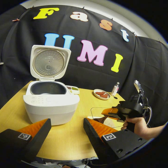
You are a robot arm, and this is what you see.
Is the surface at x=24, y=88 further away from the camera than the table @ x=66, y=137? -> yes
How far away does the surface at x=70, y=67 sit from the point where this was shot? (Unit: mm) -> The distance between the lens and the surface at x=70, y=67 is 828 mm.
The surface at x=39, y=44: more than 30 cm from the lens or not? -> yes
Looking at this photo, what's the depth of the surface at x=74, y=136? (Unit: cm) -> The surface at x=74, y=136 is at a depth of 26.7 cm.
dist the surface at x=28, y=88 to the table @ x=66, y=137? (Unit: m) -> The distance of the surface at x=28, y=88 from the table @ x=66, y=137 is about 0.341 m.
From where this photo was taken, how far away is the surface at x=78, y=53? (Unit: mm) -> The surface at x=78, y=53 lies at roughly 779 mm from the camera.
